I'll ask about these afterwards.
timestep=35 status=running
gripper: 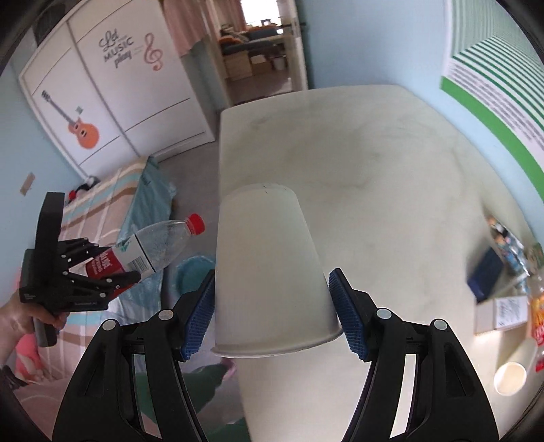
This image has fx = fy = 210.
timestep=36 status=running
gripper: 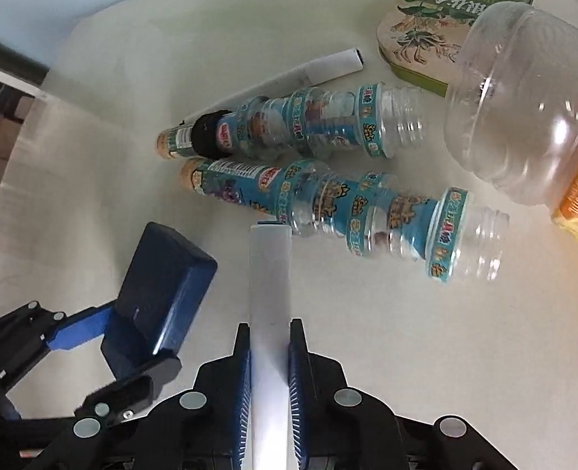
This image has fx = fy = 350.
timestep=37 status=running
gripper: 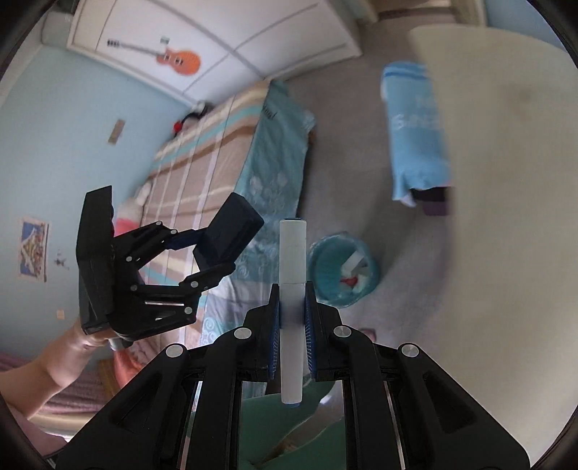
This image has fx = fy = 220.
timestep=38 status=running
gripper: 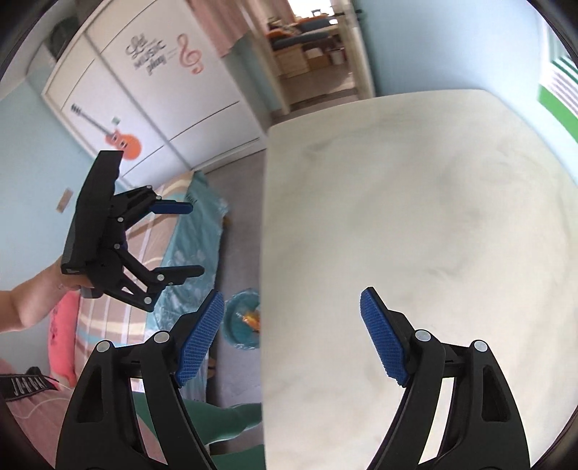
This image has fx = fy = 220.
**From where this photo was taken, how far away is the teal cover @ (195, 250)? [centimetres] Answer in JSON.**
{"estimate_cm": 106.9}

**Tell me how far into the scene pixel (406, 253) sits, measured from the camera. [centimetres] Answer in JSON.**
{"estimate_cm": 24.9}

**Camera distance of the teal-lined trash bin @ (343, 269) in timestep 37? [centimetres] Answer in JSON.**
{"estimate_cm": 84.6}

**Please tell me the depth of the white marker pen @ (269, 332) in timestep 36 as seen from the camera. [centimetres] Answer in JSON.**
{"estimate_cm": 10.9}

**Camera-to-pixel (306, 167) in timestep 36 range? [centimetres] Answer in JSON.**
{"estimate_cm": 13.7}

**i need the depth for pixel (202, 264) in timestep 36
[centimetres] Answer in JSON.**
{"estimate_cm": 15.3}

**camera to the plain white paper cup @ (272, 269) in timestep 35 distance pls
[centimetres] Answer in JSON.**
{"estimate_cm": 9.6}

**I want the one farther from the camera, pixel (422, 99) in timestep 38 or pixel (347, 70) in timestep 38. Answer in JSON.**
{"estimate": "pixel (347, 70) in timestep 38"}

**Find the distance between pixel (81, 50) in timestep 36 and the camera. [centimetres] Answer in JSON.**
{"estimate_cm": 43.8}

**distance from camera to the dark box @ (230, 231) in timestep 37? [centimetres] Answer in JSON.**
{"estimate_cm": 22.0}

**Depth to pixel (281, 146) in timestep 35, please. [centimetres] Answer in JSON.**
{"estimate_cm": 44.2}

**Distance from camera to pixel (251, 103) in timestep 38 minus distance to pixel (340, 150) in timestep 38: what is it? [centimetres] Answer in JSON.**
{"estimate_cm": 119.9}

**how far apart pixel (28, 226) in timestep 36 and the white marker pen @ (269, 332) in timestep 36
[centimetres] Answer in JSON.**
{"estimate_cm": 44.2}

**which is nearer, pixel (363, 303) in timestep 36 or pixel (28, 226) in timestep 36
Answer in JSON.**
{"estimate": "pixel (363, 303) in timestep 36"}

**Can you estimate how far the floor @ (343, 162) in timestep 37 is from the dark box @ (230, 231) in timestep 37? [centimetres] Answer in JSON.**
{"estimate_cm": 96.3}

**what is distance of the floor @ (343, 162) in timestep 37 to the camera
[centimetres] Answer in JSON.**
{"estimate_cm": 105.4}

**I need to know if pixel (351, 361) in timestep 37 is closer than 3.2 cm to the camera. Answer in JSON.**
{"estimate": false}

